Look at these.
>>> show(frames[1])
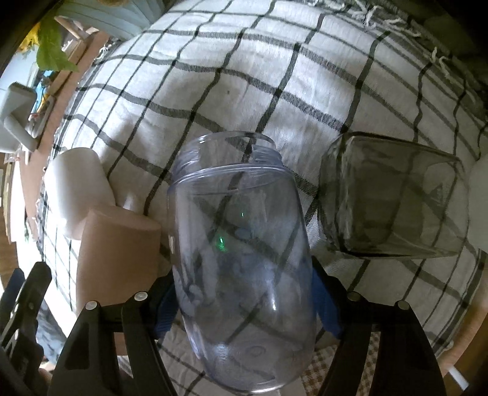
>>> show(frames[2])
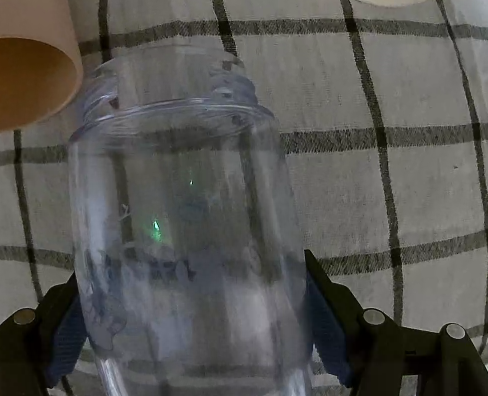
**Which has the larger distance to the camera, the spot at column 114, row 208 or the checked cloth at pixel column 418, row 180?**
checked cloth at pixel column 418, row 180

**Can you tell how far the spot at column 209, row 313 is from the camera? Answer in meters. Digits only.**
0.06

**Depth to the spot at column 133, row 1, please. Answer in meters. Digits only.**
0.12

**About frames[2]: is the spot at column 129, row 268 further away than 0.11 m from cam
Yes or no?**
No

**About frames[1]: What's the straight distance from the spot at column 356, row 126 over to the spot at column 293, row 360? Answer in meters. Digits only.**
0.15

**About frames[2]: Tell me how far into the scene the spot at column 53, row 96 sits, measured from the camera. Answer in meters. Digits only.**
0.12

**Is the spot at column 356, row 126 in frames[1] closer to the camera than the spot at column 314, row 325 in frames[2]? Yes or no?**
No

